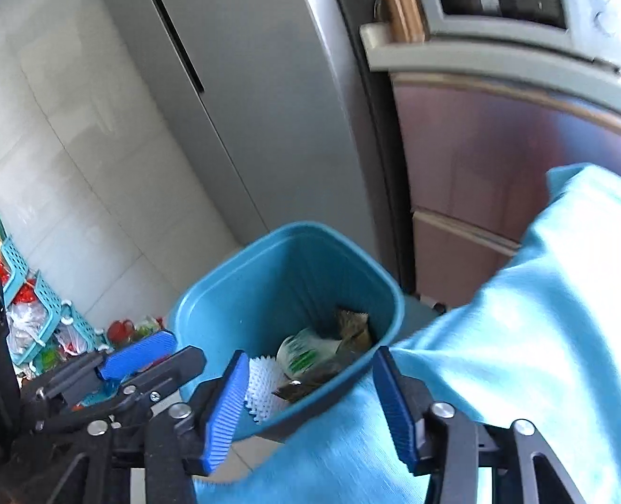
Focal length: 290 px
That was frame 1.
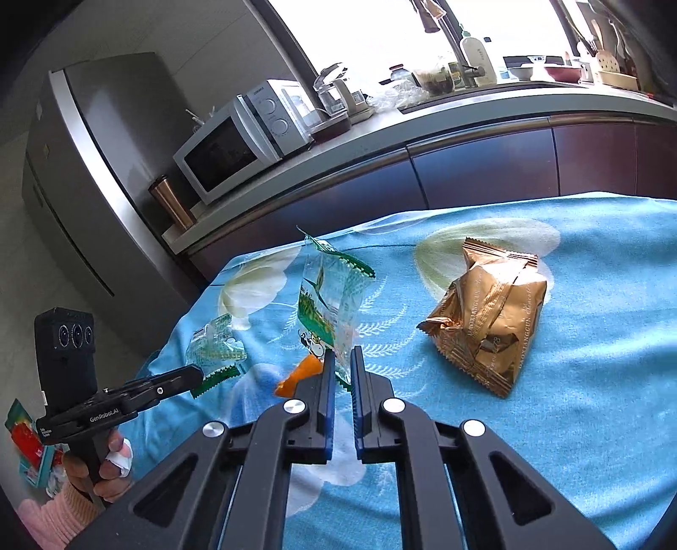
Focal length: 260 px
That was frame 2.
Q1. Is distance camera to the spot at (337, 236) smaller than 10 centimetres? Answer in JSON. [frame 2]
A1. {"estimate": false}

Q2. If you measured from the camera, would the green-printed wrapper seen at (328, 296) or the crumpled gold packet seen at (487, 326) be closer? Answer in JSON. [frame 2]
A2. {"estimate": "green-printed wrapper"}

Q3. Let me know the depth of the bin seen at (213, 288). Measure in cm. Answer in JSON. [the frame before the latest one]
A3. {"estimate_cm": 30.8}

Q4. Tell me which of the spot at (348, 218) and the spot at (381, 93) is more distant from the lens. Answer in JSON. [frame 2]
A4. {"estimate": "spot at (381, 93)"}

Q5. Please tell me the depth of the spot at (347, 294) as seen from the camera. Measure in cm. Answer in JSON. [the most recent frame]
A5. {"estimate_cm": 10.8}

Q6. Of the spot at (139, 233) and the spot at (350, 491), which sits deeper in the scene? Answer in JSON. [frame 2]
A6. {"estimate": "spot at (139, 233)"}

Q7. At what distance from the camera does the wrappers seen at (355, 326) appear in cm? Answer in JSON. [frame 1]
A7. {"estimate_cm": 32.2}

